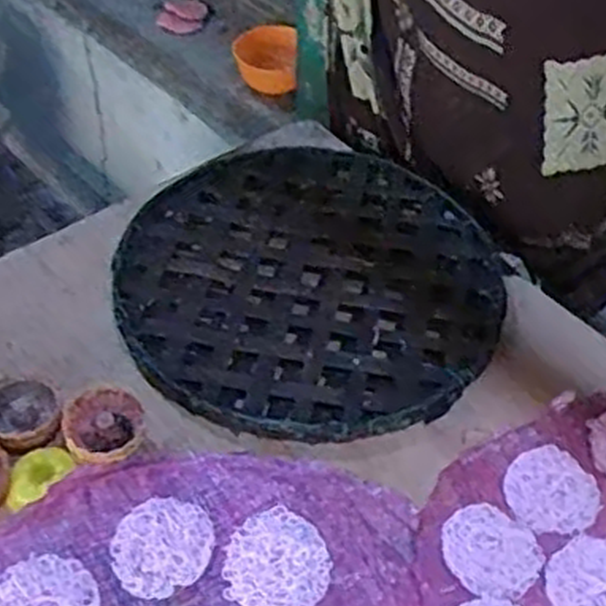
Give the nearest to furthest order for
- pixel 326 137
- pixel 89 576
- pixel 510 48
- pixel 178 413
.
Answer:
pixel 89 576 → pixel 178 413 → pixel 510 48 → pixel 326 137

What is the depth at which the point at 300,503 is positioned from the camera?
67.5cm

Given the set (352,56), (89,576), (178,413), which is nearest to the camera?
(89,576)

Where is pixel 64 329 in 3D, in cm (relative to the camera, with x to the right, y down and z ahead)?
(-20.3, 2.2, 75.7)

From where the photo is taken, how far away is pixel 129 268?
800 millimetres

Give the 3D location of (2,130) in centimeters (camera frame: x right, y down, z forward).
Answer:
(-52.8, -30.2, 155.8)

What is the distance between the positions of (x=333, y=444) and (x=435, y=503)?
9.1cm

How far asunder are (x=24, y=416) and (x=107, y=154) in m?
0.862

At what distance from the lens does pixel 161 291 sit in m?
0.787

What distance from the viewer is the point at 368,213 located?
88.5 cm

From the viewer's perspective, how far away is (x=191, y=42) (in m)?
1.280

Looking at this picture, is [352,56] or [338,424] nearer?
[338,424]

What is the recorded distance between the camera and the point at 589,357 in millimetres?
788

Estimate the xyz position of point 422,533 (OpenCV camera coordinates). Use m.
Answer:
(0.089, 0.171, 0.660)

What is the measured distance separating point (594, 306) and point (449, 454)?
0.776ft

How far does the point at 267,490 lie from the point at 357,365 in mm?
139

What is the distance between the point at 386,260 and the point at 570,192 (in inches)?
7.11

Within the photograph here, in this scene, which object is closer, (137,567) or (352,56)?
(137,567)

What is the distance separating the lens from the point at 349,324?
782 millimetres

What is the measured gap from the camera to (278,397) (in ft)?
2.377

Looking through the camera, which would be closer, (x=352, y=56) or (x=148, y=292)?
(x=148, y=292)

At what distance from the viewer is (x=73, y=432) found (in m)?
0.666

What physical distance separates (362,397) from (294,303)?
113 mm
